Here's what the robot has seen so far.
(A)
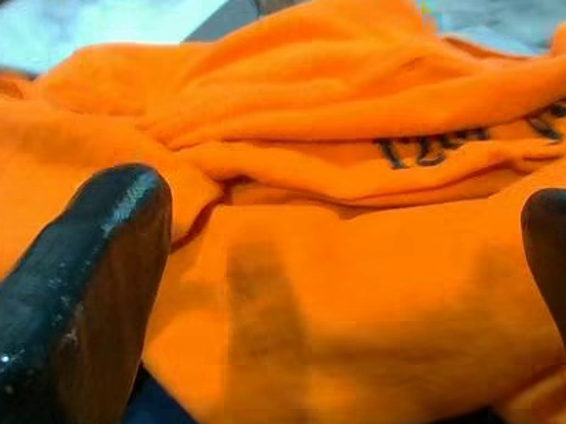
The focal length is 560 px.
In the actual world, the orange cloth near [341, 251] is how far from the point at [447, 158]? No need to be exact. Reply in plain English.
The actual distance between the orange cloth near [341, 251] and the point at [447, 158] is close to 2 in.
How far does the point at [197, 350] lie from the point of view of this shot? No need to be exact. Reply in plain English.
The range from the camera to the point at [197, 350] is 6 in.
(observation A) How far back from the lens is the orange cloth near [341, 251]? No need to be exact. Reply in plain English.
The distance between the lens and the orange cloth near [341, 251] is 6 in.
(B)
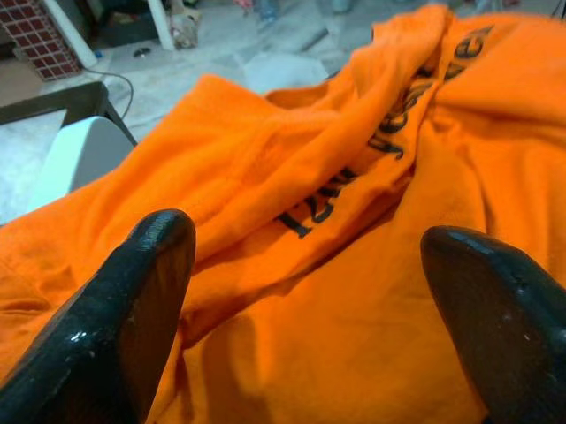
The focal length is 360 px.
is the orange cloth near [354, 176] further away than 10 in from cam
nope
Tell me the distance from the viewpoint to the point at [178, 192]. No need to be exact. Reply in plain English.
Seen from the camera, the point at [178, 192] lies at a depth of 6 in.
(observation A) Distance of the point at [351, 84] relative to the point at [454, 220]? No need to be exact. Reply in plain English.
Straight-line distance, the point at [454, 220] to the point at [351, 84]: 3 in.
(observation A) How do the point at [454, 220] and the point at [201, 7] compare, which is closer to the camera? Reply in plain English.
Checking the point at [454, 220] against the point at [201, 7], the one with less depth is the point at [454, 220].
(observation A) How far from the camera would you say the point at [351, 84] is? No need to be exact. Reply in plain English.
Seen from the camera, the point at [351, 84] lies at a depth of 8 in.
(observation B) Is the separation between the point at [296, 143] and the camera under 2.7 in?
nope
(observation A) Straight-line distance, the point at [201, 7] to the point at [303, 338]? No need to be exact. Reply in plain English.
In the real scene, the point at [201, 7] and the point at [303, 338] are separated by 10 in, point to point.
